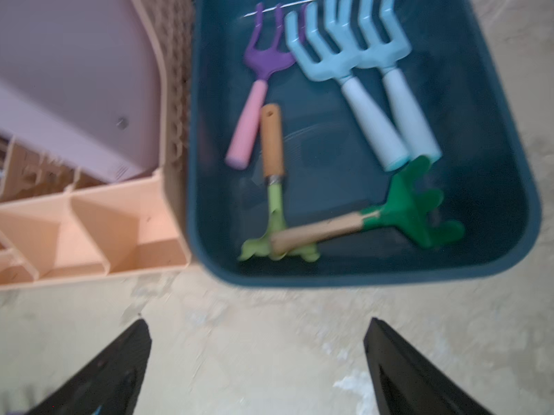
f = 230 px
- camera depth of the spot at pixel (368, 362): 10.1 cm
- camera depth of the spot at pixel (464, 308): 22.0 cm
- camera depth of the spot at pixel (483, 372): 20.8 cm
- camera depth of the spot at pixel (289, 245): 22.0 cm
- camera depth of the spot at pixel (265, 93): 27.6 cm
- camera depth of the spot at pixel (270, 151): 24.7 cm
